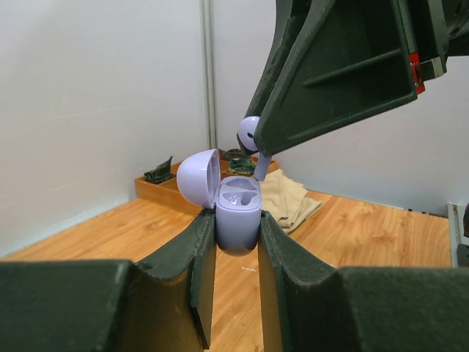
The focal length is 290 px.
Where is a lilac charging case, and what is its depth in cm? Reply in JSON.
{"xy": [235, 198], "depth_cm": 12.8}
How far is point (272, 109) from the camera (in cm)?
12.4
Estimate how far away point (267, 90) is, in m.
0.144
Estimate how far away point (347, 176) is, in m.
0.825
